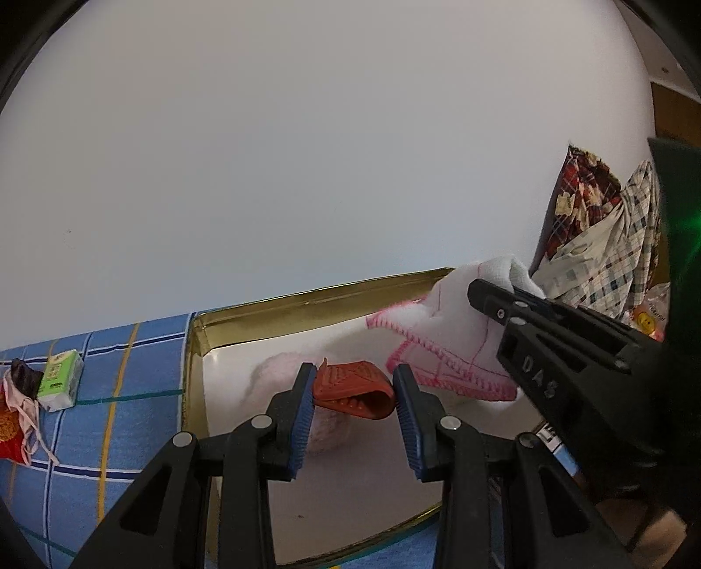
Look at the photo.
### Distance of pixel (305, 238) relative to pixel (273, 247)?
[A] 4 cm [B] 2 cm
A

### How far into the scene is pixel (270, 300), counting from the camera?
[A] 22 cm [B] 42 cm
A

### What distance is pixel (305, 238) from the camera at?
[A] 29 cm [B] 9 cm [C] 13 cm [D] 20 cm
A

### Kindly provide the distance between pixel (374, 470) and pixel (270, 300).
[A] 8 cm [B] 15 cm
B

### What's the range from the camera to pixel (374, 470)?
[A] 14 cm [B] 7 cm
A

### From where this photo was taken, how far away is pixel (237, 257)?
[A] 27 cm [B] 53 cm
A

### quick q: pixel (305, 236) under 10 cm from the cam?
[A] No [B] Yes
A

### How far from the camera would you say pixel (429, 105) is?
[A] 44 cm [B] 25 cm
B

